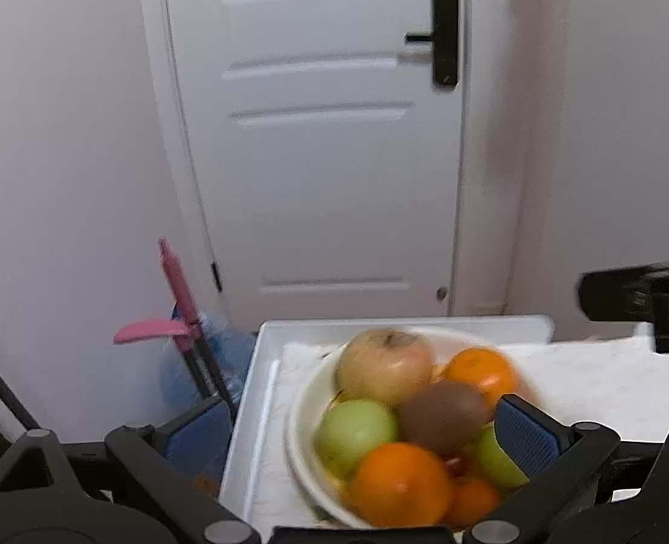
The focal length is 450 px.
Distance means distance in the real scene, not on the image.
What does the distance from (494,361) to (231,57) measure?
3.417 feet

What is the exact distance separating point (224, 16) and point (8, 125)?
646 millimetres

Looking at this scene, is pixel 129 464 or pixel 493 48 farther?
pixel 493 48

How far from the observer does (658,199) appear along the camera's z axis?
566mm

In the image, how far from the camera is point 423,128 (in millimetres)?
1148

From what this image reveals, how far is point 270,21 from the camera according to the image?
3.319 ft

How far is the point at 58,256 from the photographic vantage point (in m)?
0.73

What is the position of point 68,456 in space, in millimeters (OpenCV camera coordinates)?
(-61, 40, 84)

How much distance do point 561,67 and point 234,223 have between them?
39.00 inches

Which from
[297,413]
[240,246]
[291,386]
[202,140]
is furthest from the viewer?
[240,246]

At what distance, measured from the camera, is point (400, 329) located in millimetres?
360

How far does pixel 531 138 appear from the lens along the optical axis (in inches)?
44.21

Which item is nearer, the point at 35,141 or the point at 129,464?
the point at 129,464

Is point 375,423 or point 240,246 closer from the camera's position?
point 375,423

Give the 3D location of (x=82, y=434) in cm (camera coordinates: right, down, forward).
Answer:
(-50.1, 30.7, 75.1)

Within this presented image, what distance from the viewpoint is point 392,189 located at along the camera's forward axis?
125.6cm

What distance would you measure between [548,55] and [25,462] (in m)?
1.18

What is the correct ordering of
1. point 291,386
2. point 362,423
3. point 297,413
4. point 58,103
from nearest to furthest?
point 362,423 < point 297,413 < point 291,386 < point 58,103

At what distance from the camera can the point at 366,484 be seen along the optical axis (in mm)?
242

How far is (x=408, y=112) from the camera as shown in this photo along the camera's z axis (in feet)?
3.70

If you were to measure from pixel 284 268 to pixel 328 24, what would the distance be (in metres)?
0.74

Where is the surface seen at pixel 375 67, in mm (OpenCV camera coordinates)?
(97, -518, 1067)

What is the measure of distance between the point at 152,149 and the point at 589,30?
3.519 ft
